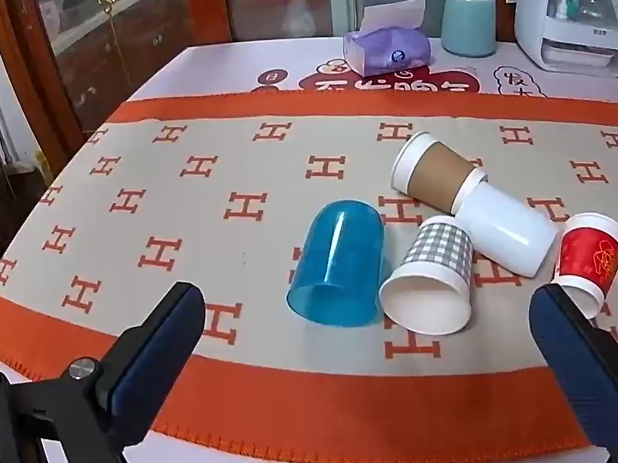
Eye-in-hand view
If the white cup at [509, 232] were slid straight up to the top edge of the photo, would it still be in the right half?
Yes.
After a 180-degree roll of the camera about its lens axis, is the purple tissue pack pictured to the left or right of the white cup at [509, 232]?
Right.
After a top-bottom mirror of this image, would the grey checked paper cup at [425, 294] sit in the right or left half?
Right.
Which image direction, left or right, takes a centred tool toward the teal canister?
Right.
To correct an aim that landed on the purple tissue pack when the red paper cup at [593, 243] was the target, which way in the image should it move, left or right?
Right.
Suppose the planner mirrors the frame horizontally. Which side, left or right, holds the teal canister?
Left.
